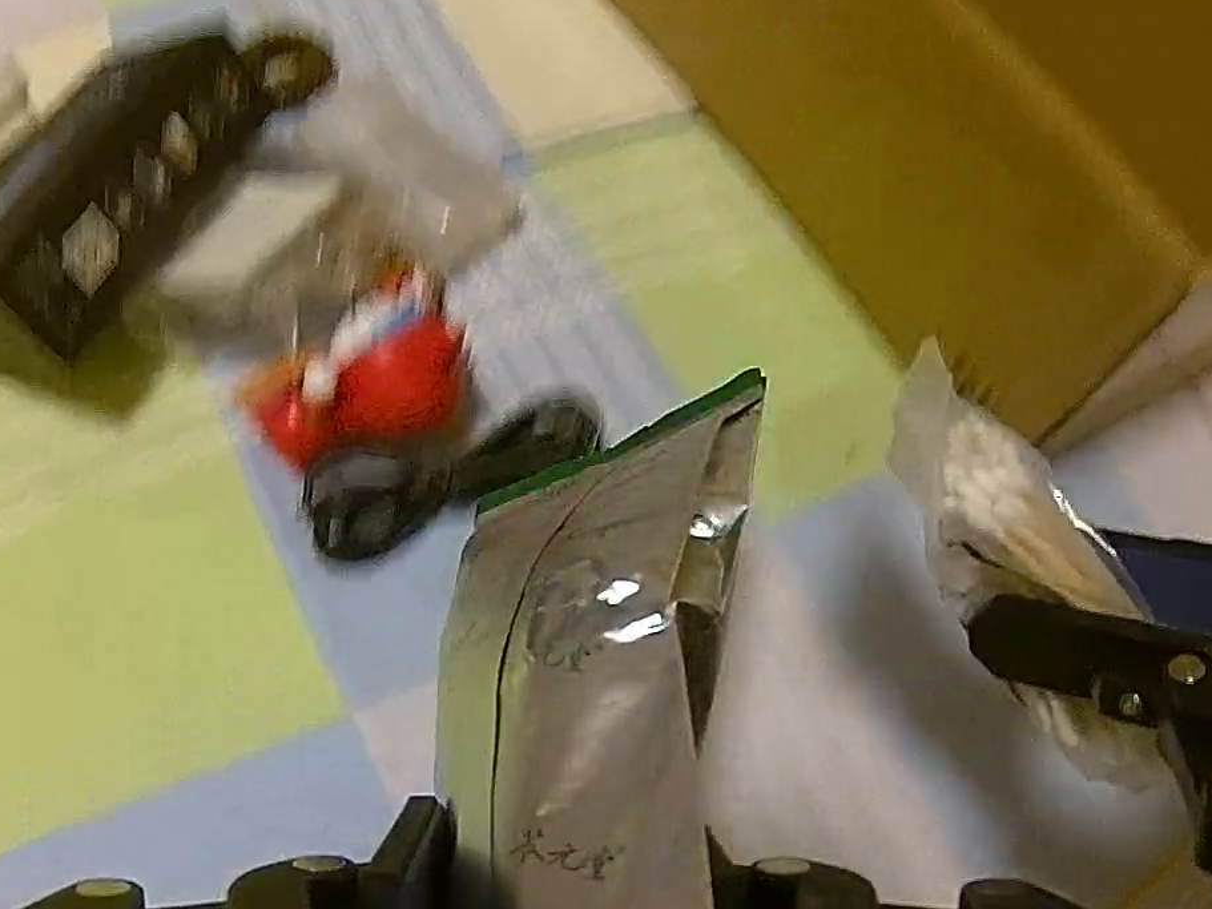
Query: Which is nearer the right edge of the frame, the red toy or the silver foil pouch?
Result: the silver foil pouch
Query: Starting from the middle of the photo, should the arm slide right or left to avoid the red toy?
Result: right
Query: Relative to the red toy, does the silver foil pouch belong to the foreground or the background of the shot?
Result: the foreground
